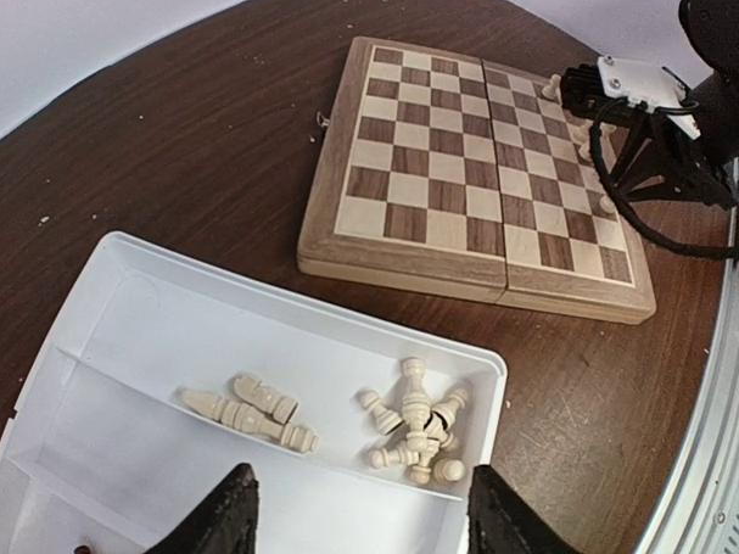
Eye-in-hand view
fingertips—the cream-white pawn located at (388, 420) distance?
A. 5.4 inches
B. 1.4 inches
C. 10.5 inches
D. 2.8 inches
A.
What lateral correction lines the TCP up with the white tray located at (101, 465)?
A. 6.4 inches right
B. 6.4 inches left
B.
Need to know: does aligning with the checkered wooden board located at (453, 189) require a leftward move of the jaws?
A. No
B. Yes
A.
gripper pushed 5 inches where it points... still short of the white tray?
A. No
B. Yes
A.
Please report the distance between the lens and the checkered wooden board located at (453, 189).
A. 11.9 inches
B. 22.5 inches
A.
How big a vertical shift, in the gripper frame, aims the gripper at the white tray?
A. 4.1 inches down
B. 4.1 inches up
A.
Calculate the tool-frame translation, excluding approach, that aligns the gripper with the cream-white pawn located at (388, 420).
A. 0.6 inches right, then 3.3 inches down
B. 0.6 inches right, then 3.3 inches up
A.
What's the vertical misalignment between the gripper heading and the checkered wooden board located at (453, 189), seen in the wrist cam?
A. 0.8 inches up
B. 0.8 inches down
A.
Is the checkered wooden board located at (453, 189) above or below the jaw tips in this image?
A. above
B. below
A.
